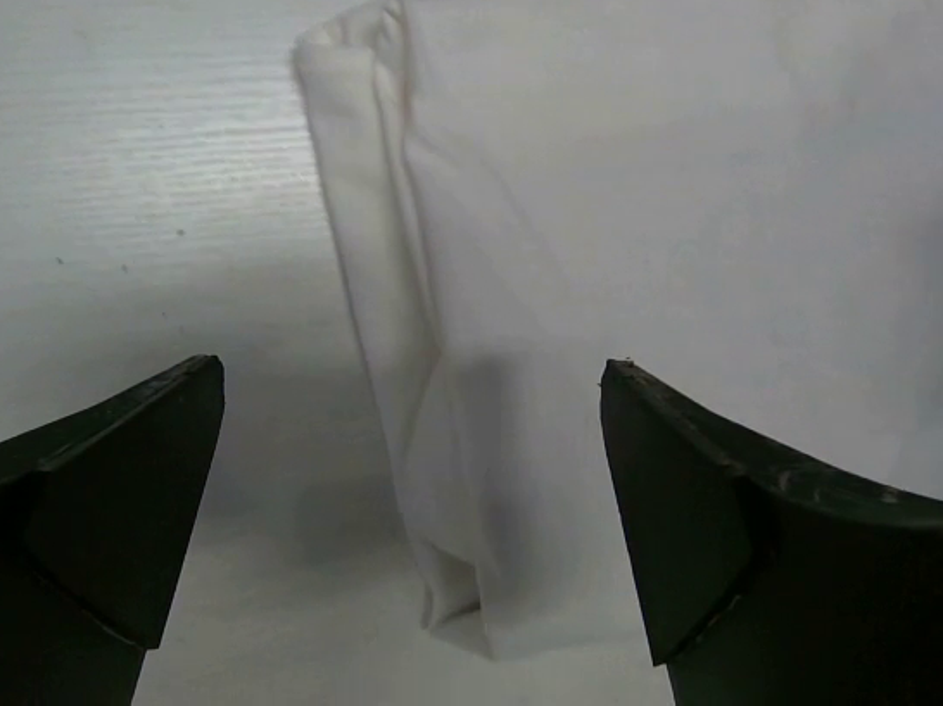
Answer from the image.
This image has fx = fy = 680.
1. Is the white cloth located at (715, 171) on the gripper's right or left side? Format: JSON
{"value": "right"}
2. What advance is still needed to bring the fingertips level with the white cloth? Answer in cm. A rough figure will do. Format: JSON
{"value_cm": 12}
